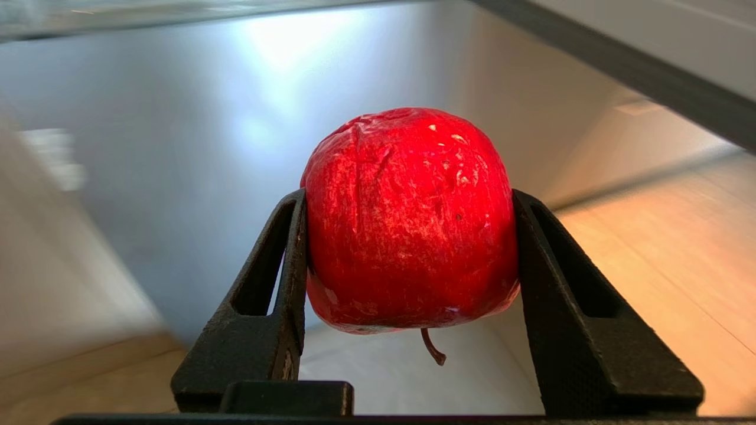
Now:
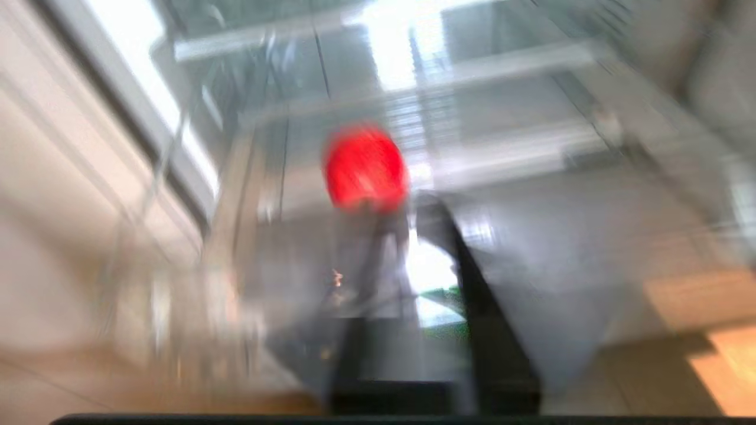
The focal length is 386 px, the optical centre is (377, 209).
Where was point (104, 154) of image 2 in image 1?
out of view
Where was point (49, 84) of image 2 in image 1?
out of view
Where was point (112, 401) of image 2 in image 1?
out of view
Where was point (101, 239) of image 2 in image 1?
out of view
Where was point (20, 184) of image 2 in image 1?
out of view
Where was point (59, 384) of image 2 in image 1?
out of view
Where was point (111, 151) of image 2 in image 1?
out of view
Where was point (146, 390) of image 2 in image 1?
out of view
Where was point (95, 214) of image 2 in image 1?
out of view
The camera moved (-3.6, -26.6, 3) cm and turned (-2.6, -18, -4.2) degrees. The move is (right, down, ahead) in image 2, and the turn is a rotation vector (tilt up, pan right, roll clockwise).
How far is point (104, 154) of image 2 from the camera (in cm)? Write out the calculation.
Same point in image 1: out of view, so can't triangulate
Depth by eye ≈ 43.9 cm
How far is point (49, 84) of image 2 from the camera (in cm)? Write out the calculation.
Same point in image 1: out of view, so can't triangulate
Depth by eye ≈ 37.9 cm
